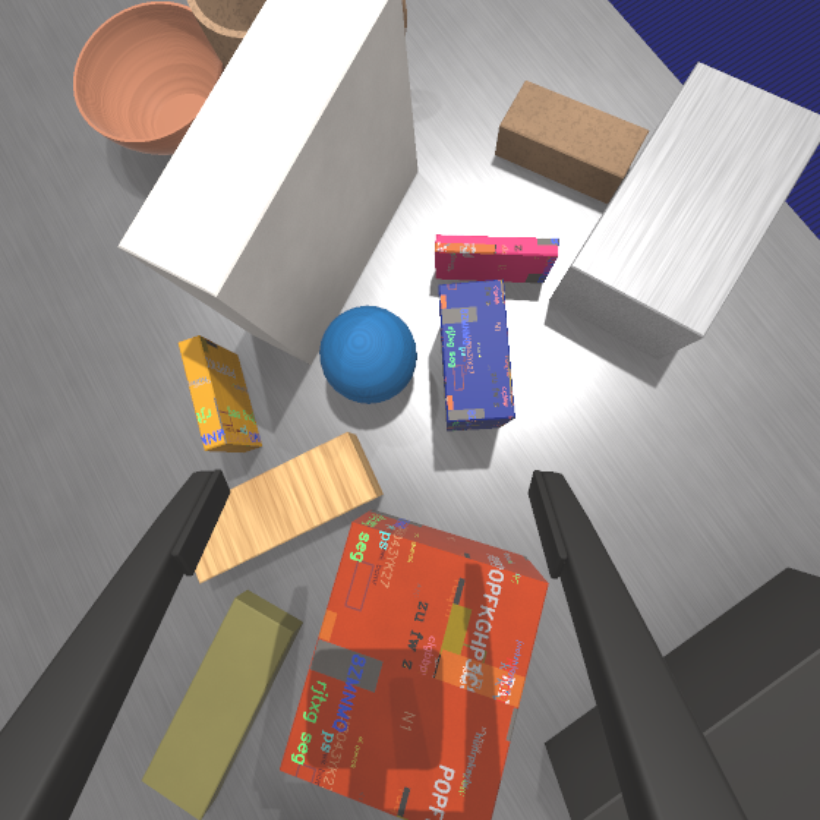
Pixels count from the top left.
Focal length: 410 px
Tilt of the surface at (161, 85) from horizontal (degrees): 43°
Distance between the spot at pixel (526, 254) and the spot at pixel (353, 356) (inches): 4 in
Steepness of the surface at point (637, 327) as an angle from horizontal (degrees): 90°
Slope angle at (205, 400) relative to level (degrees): 1°
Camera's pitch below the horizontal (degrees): 81°
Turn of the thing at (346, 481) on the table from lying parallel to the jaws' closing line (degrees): 26°
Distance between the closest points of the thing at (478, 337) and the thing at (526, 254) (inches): 1 in
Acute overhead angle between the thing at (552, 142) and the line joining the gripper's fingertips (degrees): 29°
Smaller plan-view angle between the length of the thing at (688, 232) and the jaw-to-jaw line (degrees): 58°
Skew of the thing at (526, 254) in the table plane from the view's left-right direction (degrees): 5°
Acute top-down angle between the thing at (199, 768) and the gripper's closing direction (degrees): 64°
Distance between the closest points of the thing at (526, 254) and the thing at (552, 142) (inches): 2 in
